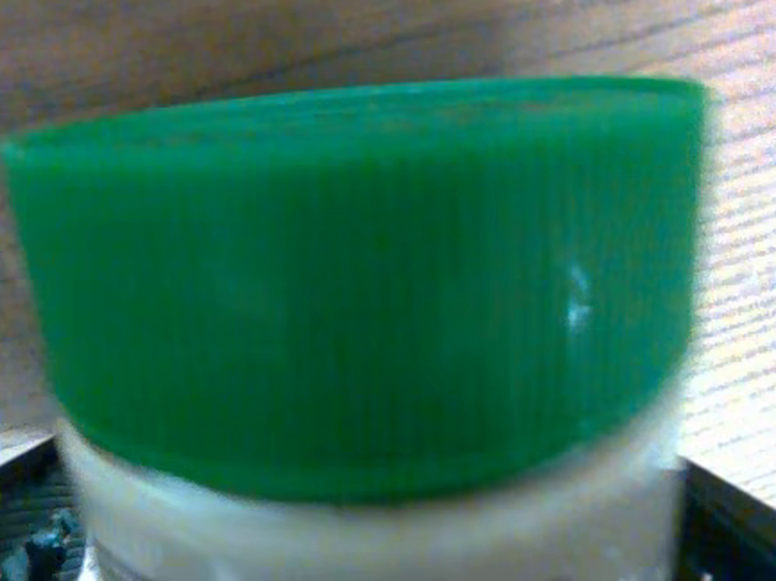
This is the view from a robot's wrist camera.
In reality, the ribbed green cap is 2.5 in wide.
The range from the camera to the ribbed green cap is 3.3 in.
A ruler laid along the ribbed green cap would read about 4.7 in.
